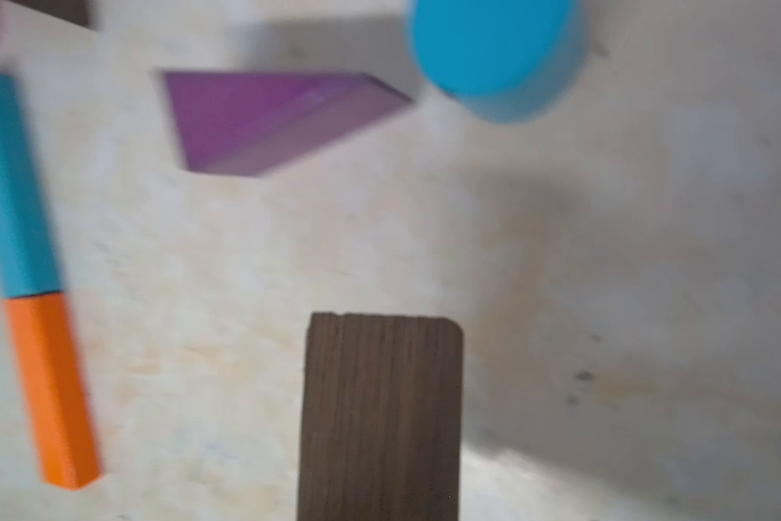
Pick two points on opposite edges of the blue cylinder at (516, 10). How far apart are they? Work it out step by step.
Actual size ≈ 2.7 cm
Edges: (411, 28), (577, 1)
Size in the image = sqrt((577 - 411)^2 + (28 - 1)^2) = 168 px
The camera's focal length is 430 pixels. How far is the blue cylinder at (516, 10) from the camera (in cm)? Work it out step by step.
Depth = focal length * actual size / size in the image = 430 * 2.7 / 168 = 6.9 cm
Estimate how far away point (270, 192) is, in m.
0.135
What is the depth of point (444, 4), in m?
0.073
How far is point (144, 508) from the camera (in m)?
0.203
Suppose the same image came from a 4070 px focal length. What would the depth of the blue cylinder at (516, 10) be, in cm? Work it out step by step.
Depth = focal length * actual size / size in the image = 4070 * 2.7 / 168 = 65.4 cm
